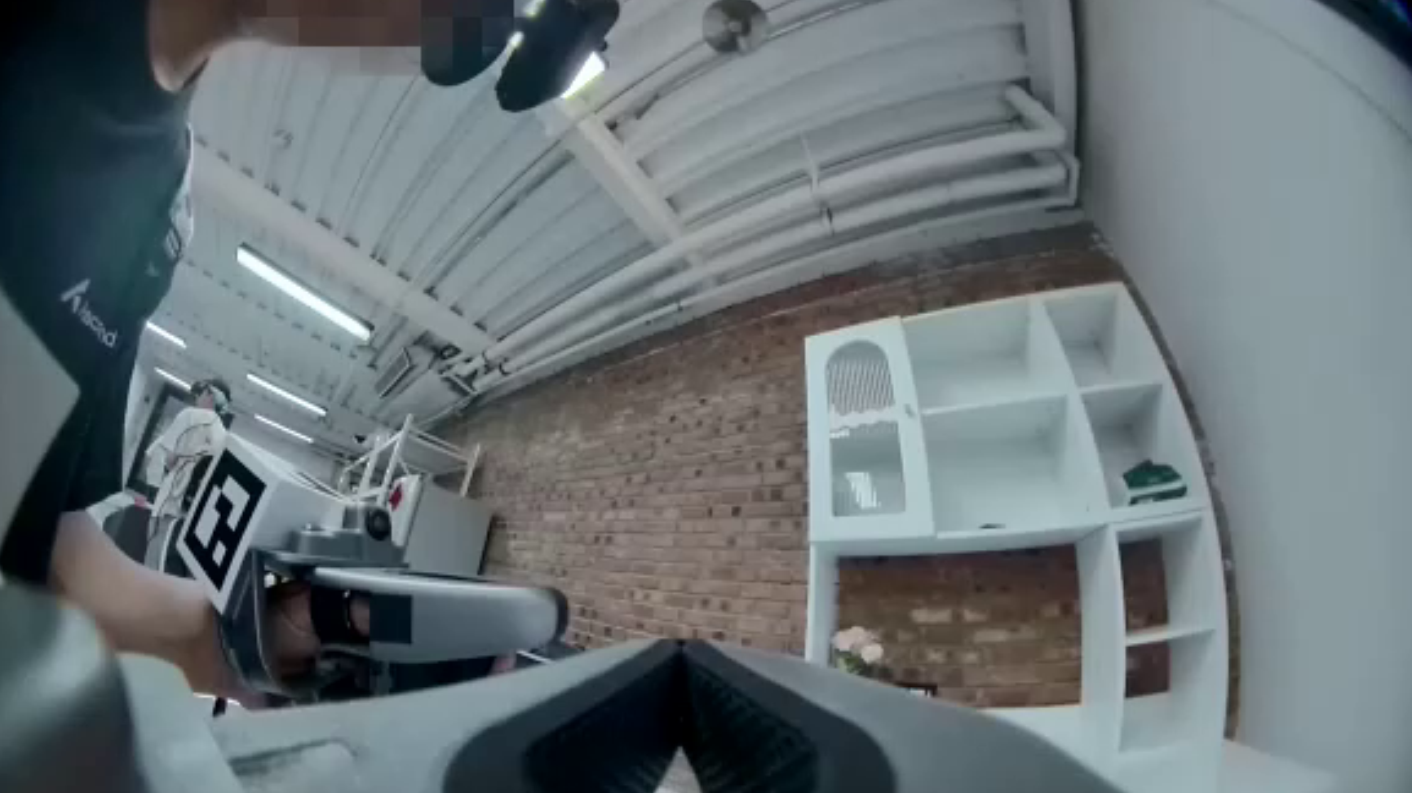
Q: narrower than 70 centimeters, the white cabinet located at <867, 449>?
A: yes
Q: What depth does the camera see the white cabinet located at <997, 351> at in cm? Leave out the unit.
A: 103.0
